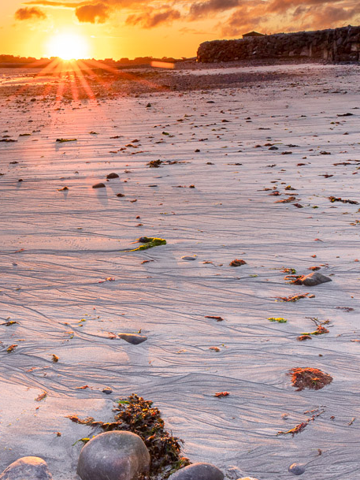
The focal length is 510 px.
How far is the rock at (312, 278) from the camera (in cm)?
404.3
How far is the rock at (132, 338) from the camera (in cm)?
347.7
